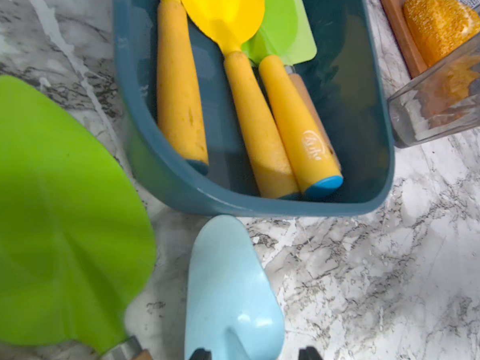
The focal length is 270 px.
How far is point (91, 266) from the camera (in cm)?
11.8
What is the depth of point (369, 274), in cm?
23.4
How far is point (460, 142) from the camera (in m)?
0.434
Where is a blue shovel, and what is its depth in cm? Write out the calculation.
Location: (235, 322)
Edge pixels: (185, 332), (284, 327)
Size in the image = √((284 − 185)² + (332 − 327)²) = 99 px
True size ≈ 5.2 cm
Depth = focal length × true size ÷ size in the image = 270 × 5.2 ÷ 99 = 14.2 cm
